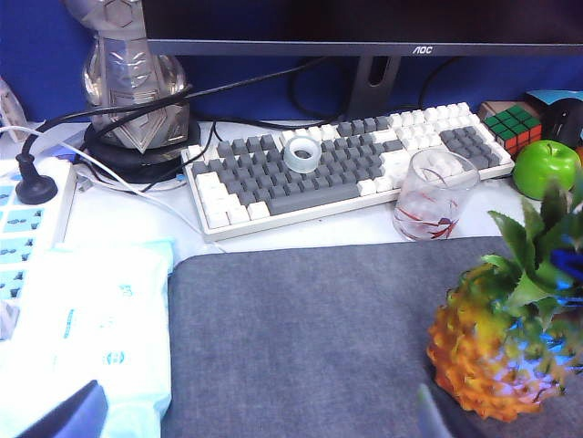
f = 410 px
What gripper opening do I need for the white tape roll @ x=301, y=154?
Somewhere near 4.6 cm.
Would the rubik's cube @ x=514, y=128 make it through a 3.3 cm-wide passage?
No
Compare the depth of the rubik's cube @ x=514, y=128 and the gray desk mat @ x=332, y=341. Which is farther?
The rubik's cube is deeper.
